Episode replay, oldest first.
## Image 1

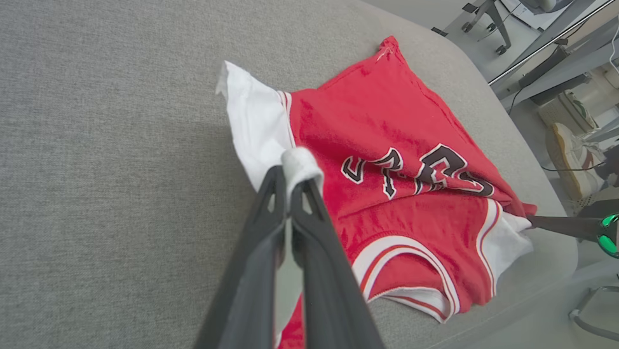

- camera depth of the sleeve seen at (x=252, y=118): 15.8 centimeters
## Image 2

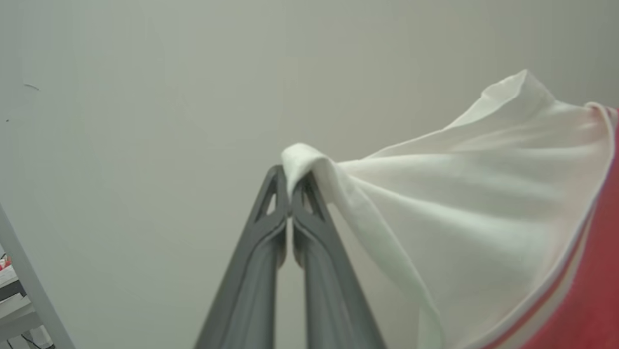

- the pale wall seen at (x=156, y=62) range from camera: 39.4 centimeters
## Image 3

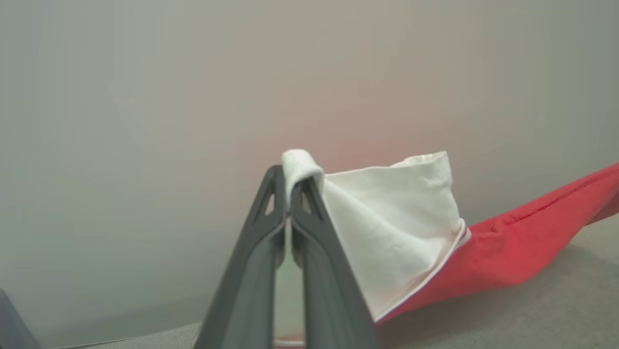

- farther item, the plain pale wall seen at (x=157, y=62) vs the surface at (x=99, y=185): the surface at (x=99, y=185)
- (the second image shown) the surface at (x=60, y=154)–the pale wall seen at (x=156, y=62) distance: 19.4 centimeters
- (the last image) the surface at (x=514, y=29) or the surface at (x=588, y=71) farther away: the surface at (x=588, y=71)
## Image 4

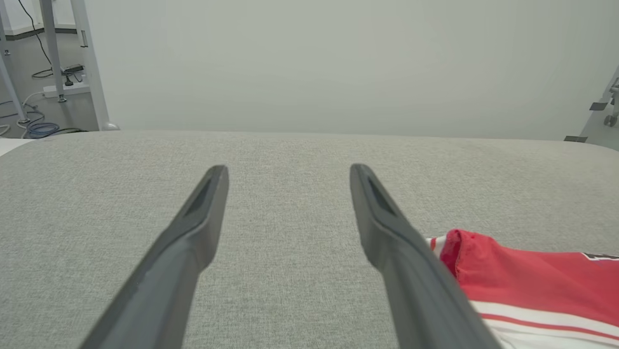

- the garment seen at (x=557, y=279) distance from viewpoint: 26.6 centimeters
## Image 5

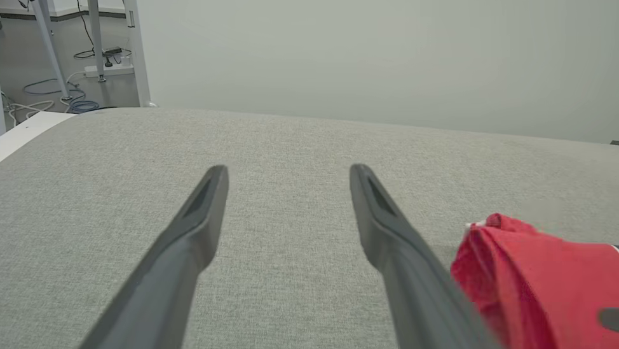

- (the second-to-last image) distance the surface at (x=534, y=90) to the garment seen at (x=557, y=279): 65.2 centimeters
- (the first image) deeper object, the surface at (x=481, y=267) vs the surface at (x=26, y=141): the surface at (x=481, y=267)
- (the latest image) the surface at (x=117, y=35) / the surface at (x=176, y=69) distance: 178.1 centimeters
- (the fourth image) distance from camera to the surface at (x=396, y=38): 65.6 centimeters
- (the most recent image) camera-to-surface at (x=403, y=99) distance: 73.3 centimeters
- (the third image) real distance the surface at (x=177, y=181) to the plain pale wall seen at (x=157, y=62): 15.5 centimeters
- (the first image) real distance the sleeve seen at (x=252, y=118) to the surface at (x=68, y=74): 13.3 centimeters
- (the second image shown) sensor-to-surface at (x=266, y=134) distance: 44.6 centimeters
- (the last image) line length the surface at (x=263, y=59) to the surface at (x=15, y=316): 61.4 centimeters
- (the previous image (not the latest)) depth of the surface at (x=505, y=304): 24.9 centimeters
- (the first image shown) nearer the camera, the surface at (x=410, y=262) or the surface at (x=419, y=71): the surface at (x=410, y=262)
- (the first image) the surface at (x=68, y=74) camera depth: 17.9 centimeters
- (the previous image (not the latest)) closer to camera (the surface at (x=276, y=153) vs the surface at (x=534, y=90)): the surface at (x=276, y=153)
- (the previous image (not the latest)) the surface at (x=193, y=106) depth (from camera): 69.9 centimeters
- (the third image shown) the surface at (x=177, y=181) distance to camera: 40.1 centimeters
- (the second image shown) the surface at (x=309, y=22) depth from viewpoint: 41.4 centimeters
